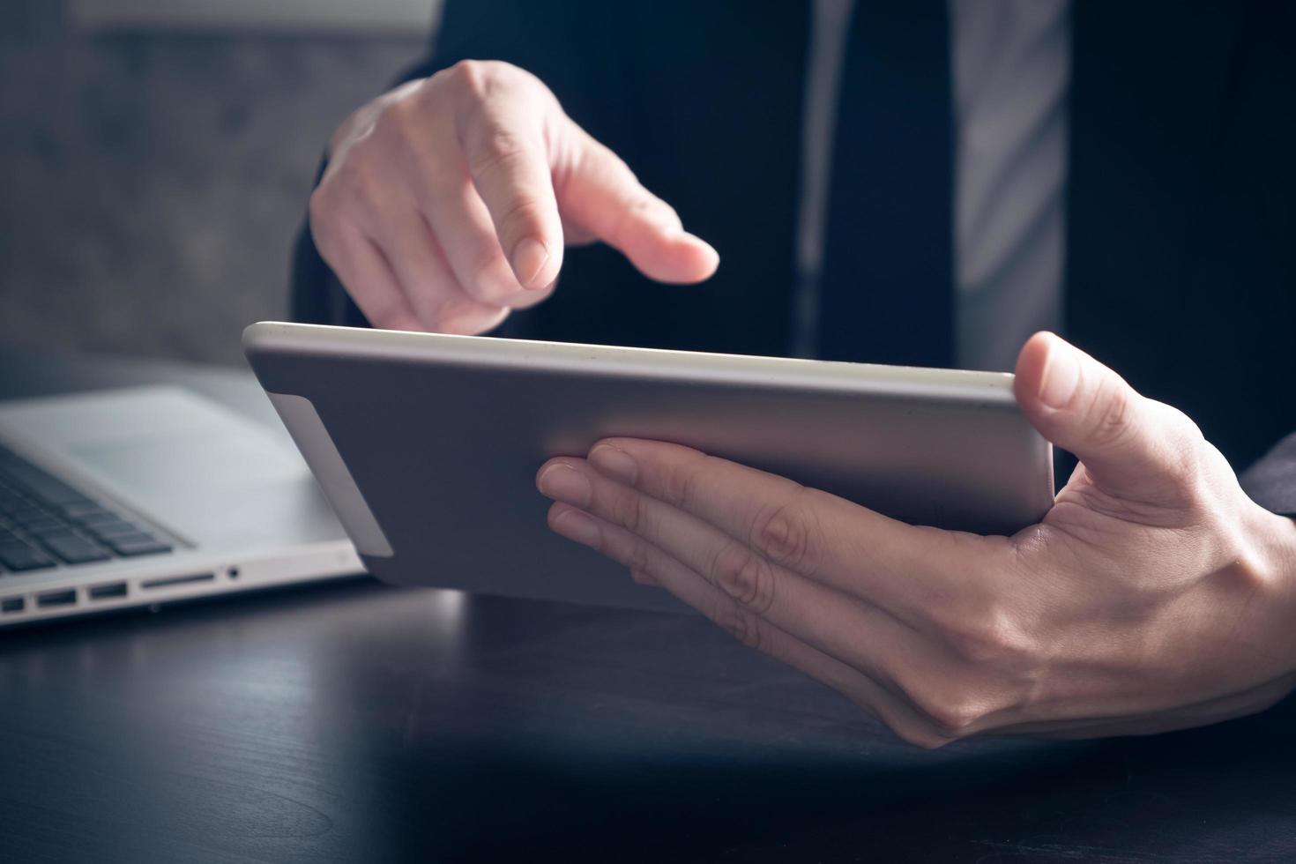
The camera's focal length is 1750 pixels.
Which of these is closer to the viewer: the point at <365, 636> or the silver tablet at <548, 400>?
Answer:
the silver tablet at <548, 400>
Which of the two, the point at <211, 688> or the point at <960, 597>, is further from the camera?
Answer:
the point at <211, 688>
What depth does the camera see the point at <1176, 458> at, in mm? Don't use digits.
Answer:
four hundred seventy-seven millimetres
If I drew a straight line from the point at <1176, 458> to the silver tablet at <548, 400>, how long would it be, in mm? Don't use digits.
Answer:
one hundred seventy-four millimetres
